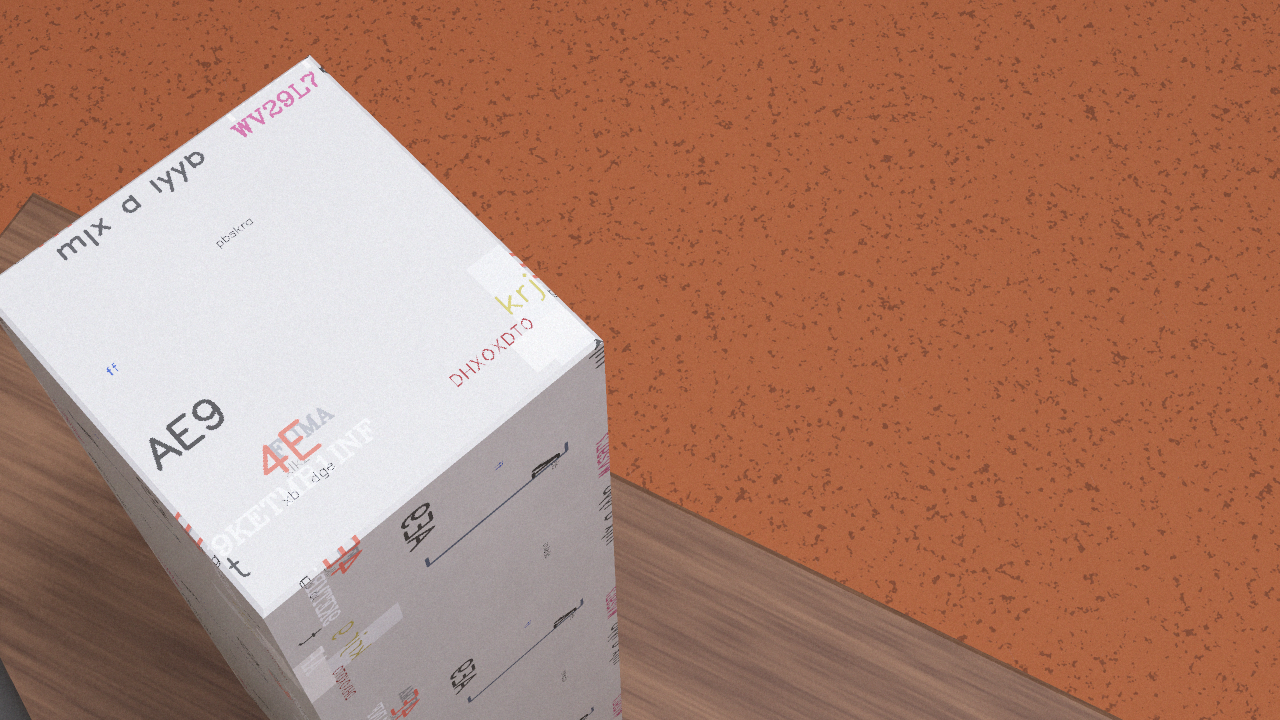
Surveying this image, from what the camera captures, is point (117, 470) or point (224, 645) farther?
point (224, 645)

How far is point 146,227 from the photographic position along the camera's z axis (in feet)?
0.938

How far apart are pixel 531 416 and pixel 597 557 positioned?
0.079 metres

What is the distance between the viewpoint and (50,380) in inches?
11.22

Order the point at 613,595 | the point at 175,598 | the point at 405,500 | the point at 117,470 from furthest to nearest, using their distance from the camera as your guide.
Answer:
the point at 175,598, the point at 613,595, the point at 117,470, the point at 405,500

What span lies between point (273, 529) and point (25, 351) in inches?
2.15

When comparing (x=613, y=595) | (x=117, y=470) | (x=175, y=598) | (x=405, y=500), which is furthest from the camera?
(x=175, y=598)

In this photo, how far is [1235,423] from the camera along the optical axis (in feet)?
4.830

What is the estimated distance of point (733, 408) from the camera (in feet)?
4.856

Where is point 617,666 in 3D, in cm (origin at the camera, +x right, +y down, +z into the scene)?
(-0.5, 6.9, 42.0)

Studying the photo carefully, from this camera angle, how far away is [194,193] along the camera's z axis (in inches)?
11.36

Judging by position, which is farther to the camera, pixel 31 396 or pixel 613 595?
pixel 31 396

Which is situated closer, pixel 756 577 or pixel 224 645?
pixel 224 645

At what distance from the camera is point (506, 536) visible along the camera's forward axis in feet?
1.006

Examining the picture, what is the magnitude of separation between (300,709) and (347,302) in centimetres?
8.9

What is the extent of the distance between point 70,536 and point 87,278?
0.226m

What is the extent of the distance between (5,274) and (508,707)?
5.71 inches

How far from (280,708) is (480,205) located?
1.196m

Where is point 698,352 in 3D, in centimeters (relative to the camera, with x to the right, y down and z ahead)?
(4.7, -0.6, 150.2)

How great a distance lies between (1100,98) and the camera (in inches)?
63.38

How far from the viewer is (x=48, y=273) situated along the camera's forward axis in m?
0.282

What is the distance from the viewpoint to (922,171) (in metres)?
1.578

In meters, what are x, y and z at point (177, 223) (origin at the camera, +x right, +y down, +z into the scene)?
(-0.071, -0.021, 0.286)
